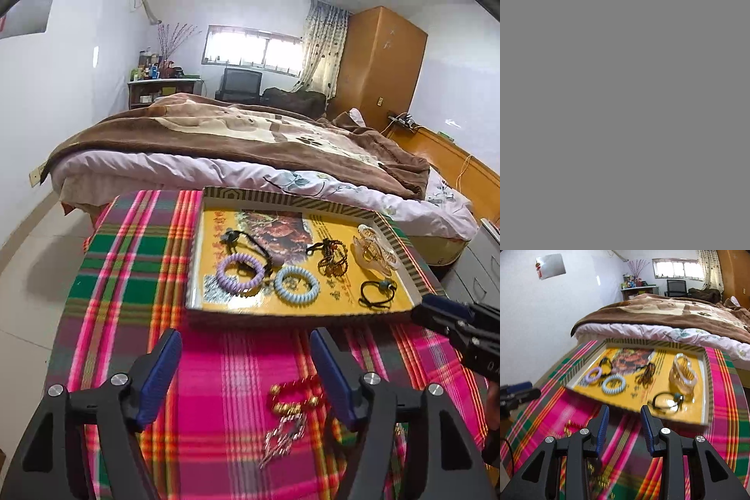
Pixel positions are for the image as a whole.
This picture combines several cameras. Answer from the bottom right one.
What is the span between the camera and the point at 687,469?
0.377 ft

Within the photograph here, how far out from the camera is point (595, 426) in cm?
8.2

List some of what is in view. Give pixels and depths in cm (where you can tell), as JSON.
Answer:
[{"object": "purple coil tie", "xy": [594, 376]}, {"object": "yellow tray", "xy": [706, 369], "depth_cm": 23.2}, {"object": "brown bead string", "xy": [645, 375]}, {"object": "blue coil tie", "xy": [614, 384]}]

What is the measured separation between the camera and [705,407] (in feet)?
0.594

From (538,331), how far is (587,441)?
1.445 metres

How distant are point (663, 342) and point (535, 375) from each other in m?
1.382

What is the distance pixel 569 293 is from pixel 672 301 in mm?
1353

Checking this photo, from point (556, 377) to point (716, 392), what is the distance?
1.491 feet

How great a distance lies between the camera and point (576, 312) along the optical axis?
1.421m

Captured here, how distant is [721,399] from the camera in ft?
0.610

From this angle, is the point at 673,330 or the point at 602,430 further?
the point at 673,330

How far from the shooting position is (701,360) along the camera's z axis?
280mm

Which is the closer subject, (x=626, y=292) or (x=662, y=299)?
(x=662, y=299)

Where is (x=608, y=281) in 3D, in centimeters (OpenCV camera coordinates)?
(-31.9, -181.2, 173.4)

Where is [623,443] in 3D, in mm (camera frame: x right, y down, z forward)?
(-2, 113, 171)

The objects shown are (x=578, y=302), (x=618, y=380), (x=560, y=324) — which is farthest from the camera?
(x=578, y=302)

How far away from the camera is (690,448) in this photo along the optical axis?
6.0cm

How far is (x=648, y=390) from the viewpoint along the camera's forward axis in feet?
0.790
